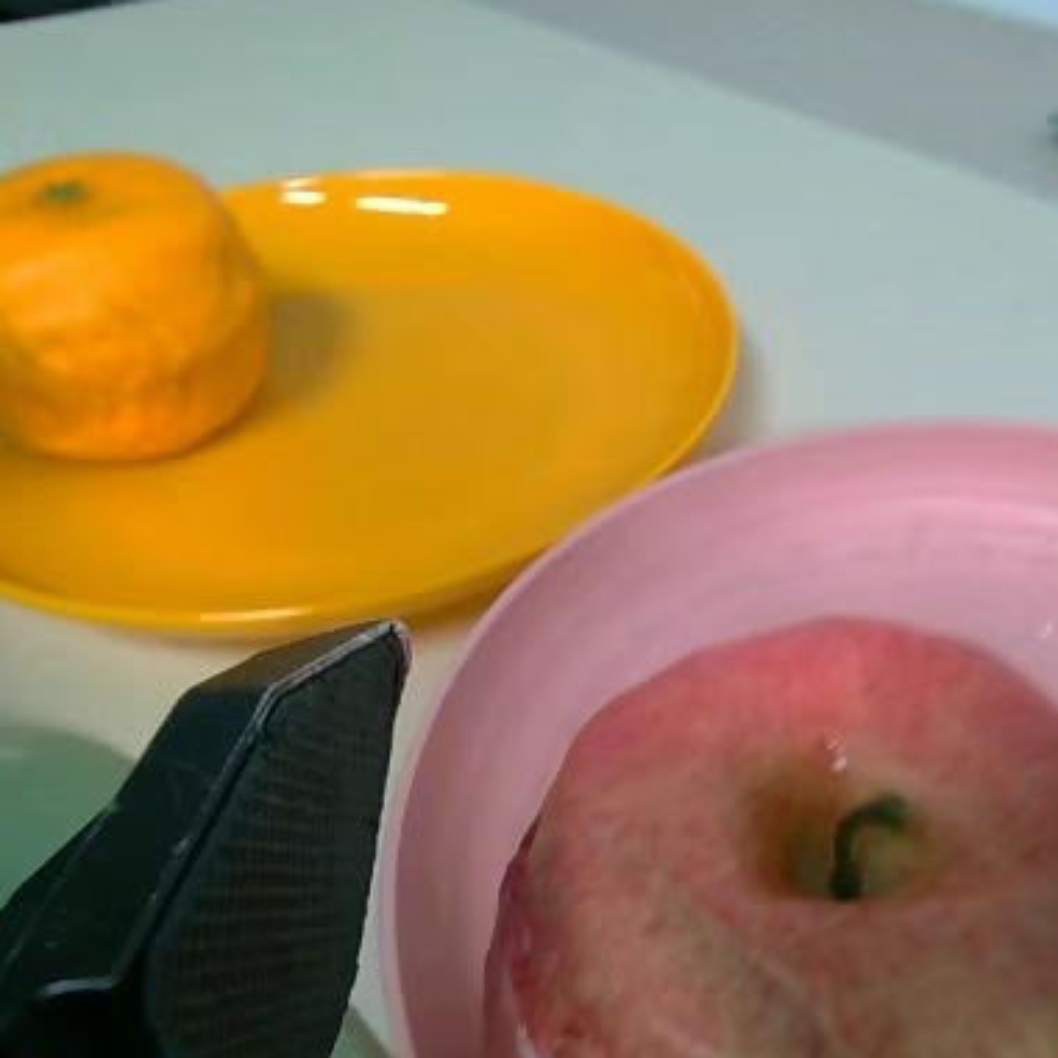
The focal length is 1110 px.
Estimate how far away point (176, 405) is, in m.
0.238
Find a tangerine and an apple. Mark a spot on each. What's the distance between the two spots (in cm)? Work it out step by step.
Tangerine: pixel (98, 302), depth ≈ 22.0 cm
Apple: pixel (839, 1025), depth ≈ 9.7 cm
Difference across the image ≈ 16.2 cm
Depth difference = 22.0 - 9.7 = 12.3 cm
Total distance = √(difference across the image² + depth difference²) = √(16.2² + 12.3²) = 20.3 cm
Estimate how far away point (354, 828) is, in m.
0.084
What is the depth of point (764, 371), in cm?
28.9
